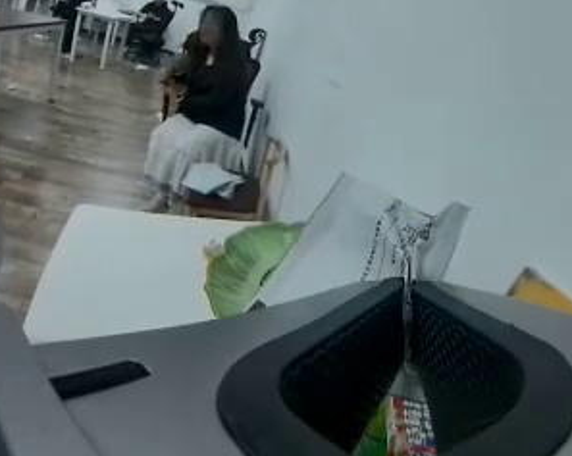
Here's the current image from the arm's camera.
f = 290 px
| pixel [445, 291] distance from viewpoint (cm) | 9 |
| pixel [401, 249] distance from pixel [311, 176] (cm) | 98 |
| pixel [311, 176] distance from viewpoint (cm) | 108 |
